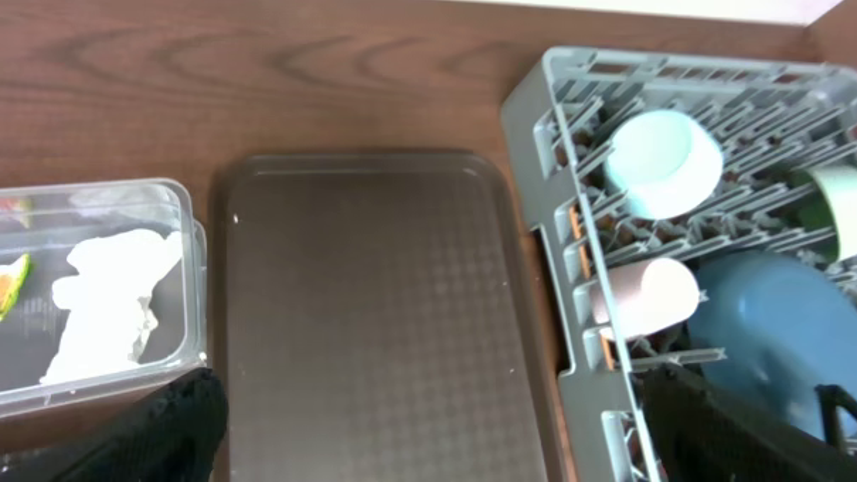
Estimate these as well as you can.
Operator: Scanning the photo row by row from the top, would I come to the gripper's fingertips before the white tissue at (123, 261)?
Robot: No.
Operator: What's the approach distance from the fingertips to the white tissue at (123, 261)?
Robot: About 9.4 in.
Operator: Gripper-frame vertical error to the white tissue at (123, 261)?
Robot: Down by 4.3 in.
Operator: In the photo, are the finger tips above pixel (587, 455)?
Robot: Yes.
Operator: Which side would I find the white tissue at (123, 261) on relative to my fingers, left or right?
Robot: Left.
